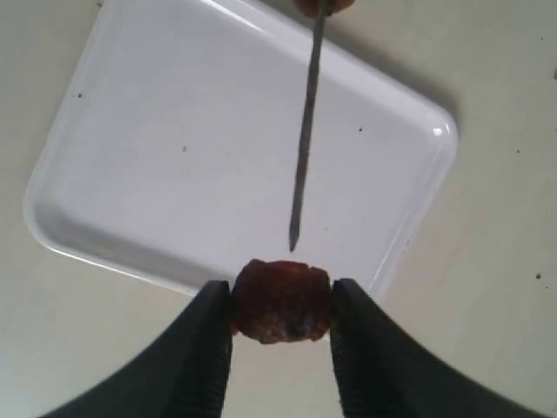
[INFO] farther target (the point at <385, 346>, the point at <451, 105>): The point at <451, 105>
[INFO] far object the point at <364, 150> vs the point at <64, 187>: The point at <364, 150>
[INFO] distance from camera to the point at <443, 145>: 33 cm
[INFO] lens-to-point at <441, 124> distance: 32 cm
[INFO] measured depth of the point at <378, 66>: 31 cm
